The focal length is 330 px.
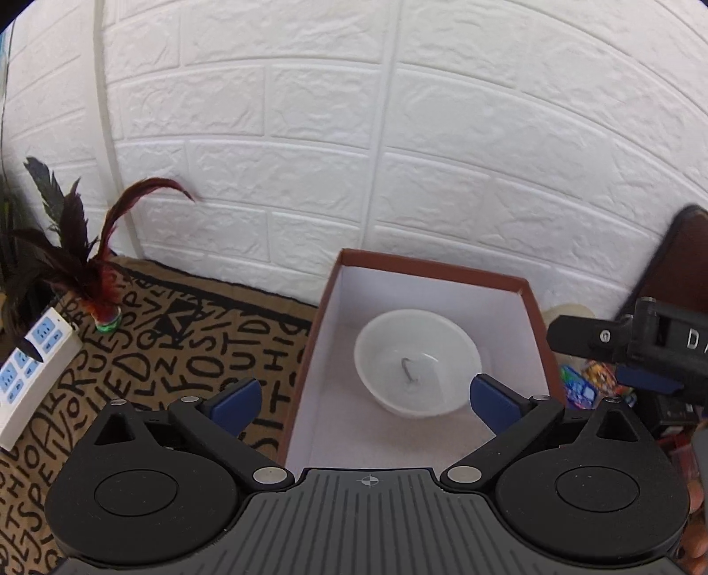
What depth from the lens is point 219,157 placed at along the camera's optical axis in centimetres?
28.7

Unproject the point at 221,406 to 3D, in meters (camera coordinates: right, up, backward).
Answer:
(-0.049, -0.036, -0.101)

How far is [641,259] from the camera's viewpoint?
0.889 ft

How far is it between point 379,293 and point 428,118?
168 millimetres

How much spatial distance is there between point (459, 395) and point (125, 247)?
1.557 ft

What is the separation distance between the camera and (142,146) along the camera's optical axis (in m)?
0.28

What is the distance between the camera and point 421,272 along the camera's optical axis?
0.30 meters

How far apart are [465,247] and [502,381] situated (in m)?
0.14

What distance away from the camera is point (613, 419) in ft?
0.25

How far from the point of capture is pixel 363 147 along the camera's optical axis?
0.863 feet

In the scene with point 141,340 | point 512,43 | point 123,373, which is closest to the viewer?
point 512,43

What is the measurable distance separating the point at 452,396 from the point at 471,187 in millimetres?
190

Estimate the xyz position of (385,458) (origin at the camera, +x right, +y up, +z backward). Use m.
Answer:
(0.017, -0.139, -0.266)

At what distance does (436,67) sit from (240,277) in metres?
0.32

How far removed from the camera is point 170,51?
0.21 metres

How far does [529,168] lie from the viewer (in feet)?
0.81

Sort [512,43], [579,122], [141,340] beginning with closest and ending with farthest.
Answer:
[512,43] < [579,122] < [141,340]

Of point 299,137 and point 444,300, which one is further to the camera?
point 444,300

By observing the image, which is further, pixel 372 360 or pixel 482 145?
pixel 372 360

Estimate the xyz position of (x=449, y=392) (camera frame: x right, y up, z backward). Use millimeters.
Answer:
(80, -89, -304)

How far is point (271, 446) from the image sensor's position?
0.864ft

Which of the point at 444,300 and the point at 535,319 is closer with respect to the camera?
the point at 535,319

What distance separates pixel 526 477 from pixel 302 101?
290 mm
